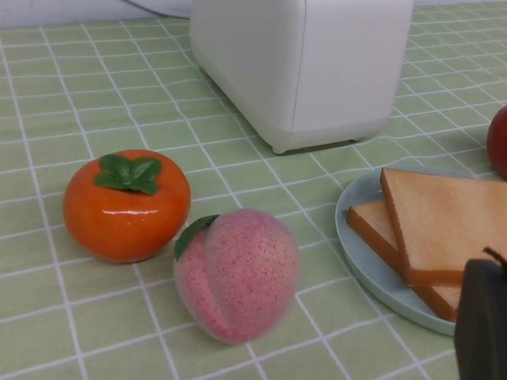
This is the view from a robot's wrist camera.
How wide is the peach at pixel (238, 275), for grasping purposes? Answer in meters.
I'd put it at 0.072 m.

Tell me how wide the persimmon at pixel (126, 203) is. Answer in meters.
About 0.083 m, judging by the image.

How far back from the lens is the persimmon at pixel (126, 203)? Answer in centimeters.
About 37.6 cm.

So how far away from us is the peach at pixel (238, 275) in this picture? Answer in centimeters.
The camera is 33.7 cm from the peach at pixel (238, 275).

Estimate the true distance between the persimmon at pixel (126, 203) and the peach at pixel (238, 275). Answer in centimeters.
The distance is about 9.1 cm.

